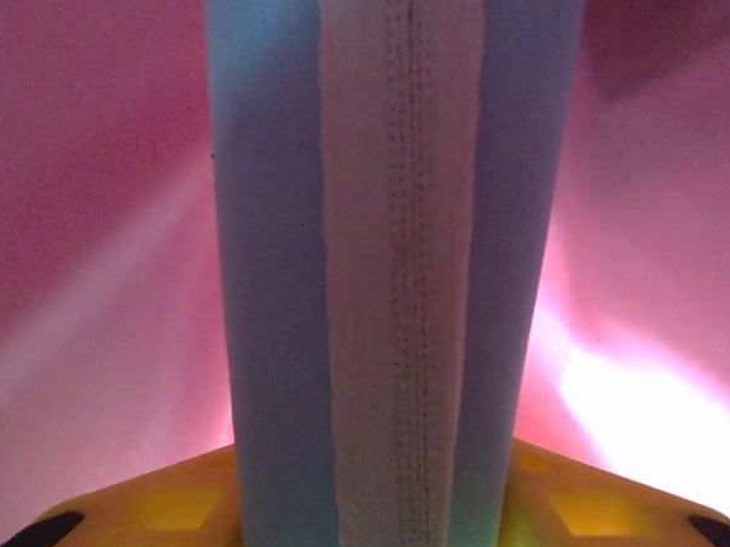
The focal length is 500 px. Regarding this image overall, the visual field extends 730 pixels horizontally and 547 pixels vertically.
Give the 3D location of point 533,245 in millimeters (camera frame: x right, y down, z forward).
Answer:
(20, -3, 57)

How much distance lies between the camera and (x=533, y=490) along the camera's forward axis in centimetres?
6.8

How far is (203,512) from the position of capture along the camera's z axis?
71 mm

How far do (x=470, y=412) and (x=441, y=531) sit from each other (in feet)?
0.05

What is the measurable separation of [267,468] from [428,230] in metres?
0.04

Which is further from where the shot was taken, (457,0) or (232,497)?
(232,497)

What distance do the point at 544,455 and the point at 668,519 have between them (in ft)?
0.07

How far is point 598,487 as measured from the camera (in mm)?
70

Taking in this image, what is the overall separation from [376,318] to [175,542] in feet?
0.12

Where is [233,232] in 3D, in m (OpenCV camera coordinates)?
(-0.014, -0.005, 0.055)

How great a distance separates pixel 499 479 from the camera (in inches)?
2.60

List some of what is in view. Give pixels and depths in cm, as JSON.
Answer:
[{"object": "upright light blue fabric pouch", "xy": [391, 232], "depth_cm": 5.1}]

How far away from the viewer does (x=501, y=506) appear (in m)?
0.07

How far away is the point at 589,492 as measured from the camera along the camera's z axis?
0.228ft

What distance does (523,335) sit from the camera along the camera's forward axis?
61 millimetres

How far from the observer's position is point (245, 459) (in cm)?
6.1
